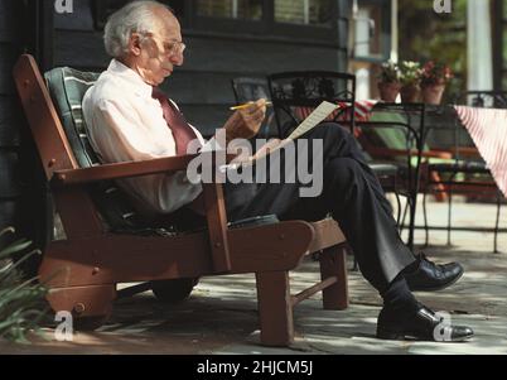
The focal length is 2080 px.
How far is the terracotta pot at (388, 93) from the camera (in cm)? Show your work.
Edge pixels: (378, 92), (400, 92)
Physical size ~ 12.8 cm
Size in the image = 400 - 378 = 22 px
Distance from the camera = focal length * physical size / size in the image = 2080 * 12.8 / 22 = 1210.2 cm
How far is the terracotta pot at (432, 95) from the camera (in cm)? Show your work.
Edge pixels: (422, 92), (444, 92)
Physical size ~ 13.0 cm
Size in the image = 444 - 422 = 22 px
Distance from the camera = focal length * physical size / size in the image = 2080 * 13.0 / 22 = 1229.1 cm
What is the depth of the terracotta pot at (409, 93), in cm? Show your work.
Edge pixels: (400, 93), (419, 93)
Physical size ~ 11.8 cm
Size in the image = 419 - 400 = 19 px
Distance from the camera = focal length * physical size / size in the image = 2080 * 11.8 / 19 = 1291.8 cm
